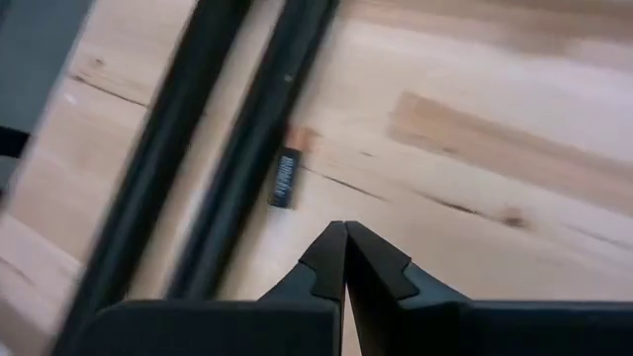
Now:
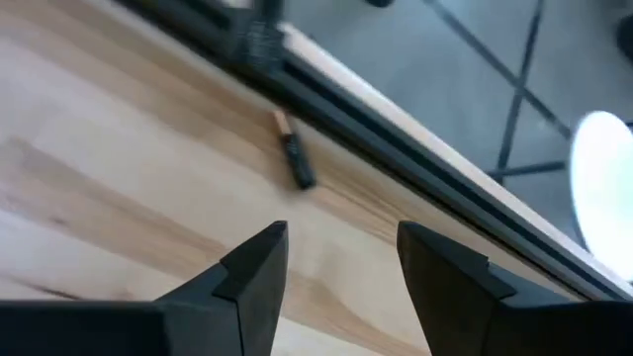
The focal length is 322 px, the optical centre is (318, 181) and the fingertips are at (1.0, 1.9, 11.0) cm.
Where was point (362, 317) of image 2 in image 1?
out of view
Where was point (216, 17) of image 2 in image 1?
out of view
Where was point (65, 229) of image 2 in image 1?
[456, 157]
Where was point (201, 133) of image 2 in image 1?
[559, 50]
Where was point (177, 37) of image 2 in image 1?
out of view
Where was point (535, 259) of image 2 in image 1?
out of view
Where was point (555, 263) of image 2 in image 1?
out of view
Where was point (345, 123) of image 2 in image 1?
out of view
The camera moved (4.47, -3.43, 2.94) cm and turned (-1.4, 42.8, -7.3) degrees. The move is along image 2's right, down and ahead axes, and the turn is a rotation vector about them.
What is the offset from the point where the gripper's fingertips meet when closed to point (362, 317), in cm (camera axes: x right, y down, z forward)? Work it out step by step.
In image 1: out of view, so can't triangulate
Depth ~ 18.1 cm
Right of the camera ~ 2.5 cm
Down from the camera ~ 7.8 cm
From the fingertips = (right, down, depth) - fingertips = (2.5, 7.8, 18.1) - (1.0, 1.9, 11.0) = (1.5, 5.9, 7.1) cm
If I closed now, would that point be between the fingertips? no
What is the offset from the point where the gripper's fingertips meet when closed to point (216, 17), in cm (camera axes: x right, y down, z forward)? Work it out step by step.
In image 1: out of view, so can't triangulate
Depth ~ 14.1 cm
Right of the camera = (x - centre x) * depth / focal length = (216 - 318) * 14.1 / 322 = -4.5 cm
Down from the camera = (y - centre y) * depth / focal length = (17 - 181) * 14.1 / 322 = -7.2 cm
From the fingertips = (right, down, depth) - fingertips = (-4.5, -7.2, 14.1) - (1.0, 1.9, 11.0) = (-5.5, -9.1, 3.1) cm
If I closed now, would that point be between the fingertips? no
